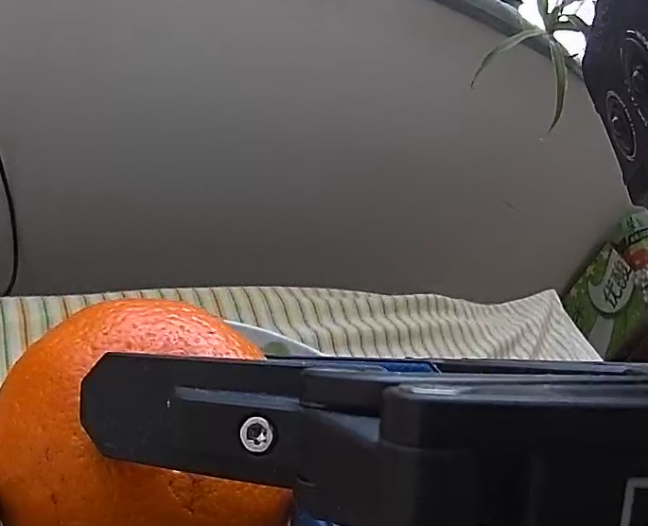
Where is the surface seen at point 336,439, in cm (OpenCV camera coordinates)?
(0.2, 1.9, 6.3)

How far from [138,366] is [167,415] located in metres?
0.01

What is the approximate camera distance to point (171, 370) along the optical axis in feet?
0.28

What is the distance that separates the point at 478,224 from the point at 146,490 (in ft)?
1.88

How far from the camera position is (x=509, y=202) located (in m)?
0.62

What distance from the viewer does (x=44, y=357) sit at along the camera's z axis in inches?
4.13

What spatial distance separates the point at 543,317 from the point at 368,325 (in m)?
0.18

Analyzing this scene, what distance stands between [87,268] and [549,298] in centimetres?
36.9

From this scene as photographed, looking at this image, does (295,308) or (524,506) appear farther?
(295,308)

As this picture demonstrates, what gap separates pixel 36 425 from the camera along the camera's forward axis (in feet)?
0.31

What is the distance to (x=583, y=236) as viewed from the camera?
0.76 m

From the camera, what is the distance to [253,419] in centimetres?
7.4

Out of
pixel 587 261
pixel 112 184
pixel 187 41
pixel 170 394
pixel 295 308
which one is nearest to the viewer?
pixel 170 394

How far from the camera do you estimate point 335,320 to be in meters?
0.32

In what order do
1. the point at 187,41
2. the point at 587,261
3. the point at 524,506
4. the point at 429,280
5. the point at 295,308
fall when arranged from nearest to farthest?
the point at 524,506, the point at 295,308, the point at 187,41, the point at 429,280, the point at 587,261

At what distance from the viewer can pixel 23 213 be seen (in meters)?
0.36

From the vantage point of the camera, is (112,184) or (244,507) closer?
(244,507)

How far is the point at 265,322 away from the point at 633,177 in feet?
0.65

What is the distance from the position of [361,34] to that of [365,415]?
0.38 m

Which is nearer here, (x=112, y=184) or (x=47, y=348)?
(x=47, y=348)

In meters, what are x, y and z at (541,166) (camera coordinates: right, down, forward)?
(0.244, -0.109, 0.606)

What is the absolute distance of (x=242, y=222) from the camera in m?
0.47

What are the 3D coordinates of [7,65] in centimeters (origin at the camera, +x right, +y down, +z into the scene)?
(-17.6, -12.3, 29.1)
